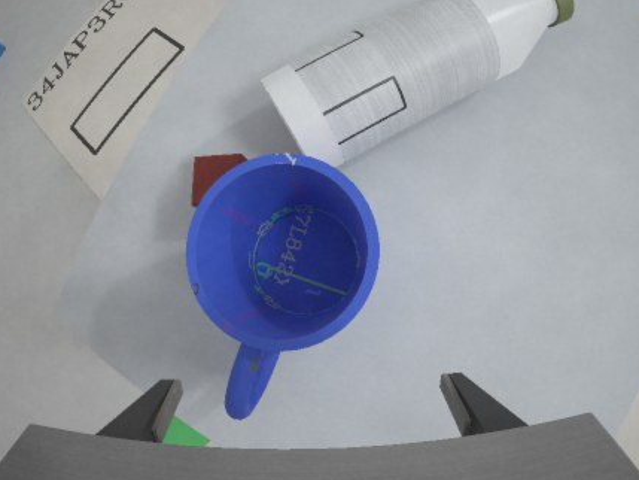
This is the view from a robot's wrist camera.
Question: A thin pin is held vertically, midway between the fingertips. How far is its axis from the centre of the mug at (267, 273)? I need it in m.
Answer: About 0.046 meters.

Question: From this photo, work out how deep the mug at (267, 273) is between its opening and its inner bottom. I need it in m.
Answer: About 0.065 meters.

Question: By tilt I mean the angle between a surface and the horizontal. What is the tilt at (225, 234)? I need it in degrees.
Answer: About 85°.

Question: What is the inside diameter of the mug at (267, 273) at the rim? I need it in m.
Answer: About 0.064 meters.

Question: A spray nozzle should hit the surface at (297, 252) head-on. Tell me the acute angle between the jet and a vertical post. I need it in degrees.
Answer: About 0°.

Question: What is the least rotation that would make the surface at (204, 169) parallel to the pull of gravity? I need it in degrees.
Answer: About 90°.

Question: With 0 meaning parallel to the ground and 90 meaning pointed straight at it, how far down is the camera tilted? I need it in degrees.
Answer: About 80°.

